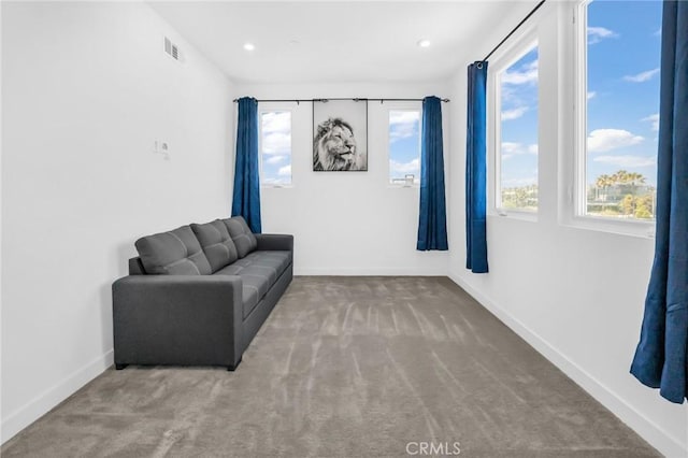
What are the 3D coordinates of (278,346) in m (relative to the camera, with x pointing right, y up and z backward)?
(-0.50, -0.91, -3.11)

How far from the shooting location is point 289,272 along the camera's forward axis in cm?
514

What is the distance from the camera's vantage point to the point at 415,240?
234 inches

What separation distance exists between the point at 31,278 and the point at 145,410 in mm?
920

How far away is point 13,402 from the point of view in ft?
6.48

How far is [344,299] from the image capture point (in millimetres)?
4562

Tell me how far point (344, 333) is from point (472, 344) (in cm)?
103

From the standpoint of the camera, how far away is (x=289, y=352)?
3.01 meters

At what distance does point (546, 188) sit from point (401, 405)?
6.23ft

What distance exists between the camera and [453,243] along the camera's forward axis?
18.7ft

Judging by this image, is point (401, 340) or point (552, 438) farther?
point (401, 340)

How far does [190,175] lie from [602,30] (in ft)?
12.5

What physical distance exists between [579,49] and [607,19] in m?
0.24

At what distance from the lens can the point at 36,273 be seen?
2160mm

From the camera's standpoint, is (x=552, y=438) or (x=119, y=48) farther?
(x=119, y=48)

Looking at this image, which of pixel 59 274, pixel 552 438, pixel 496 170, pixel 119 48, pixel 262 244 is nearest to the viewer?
pixel 552 438

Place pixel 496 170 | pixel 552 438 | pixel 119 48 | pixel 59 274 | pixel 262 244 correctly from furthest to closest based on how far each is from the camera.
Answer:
1. pixel 262 244
2. pixel 496 170
3. pixel 119 48
4. pixel 59 274
5. pixel 552 438

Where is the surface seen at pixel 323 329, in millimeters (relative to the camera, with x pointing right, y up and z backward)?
(-183, -878, -3521)

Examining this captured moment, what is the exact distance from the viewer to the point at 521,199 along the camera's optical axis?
11.9ft

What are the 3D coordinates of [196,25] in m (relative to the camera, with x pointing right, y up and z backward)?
(-1.39, 1.91, -3.79)

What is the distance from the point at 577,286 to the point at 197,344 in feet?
8.16

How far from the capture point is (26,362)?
2076 mm

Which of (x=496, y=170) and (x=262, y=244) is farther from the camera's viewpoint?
(x=262, y=244)
